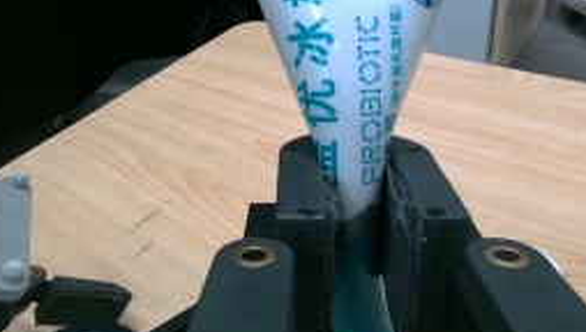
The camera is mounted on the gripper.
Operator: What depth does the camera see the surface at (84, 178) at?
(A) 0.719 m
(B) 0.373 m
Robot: B
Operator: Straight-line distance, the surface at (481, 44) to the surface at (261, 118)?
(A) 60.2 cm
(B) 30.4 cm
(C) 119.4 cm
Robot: C
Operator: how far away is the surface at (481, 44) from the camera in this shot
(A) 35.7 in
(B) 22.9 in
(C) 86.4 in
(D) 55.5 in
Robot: D
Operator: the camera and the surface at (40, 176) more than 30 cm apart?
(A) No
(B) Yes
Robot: B
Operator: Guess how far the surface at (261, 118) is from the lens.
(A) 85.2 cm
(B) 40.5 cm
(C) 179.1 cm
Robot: B
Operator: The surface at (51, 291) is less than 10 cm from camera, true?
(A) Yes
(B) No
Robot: B
